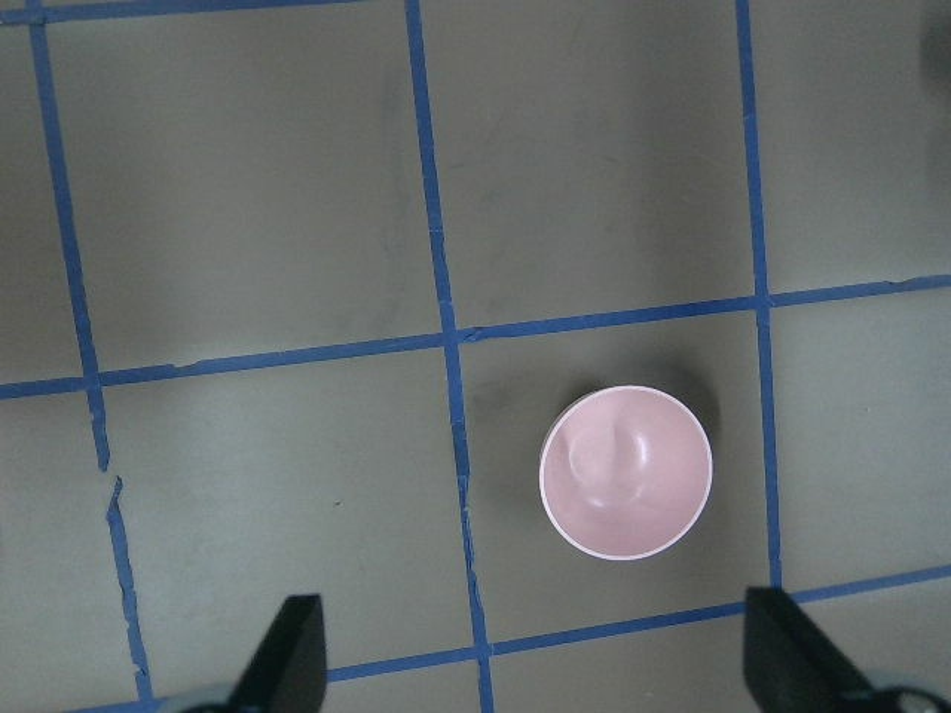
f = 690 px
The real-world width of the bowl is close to 0.118 meters.
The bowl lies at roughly 0.512 meters from the camera.
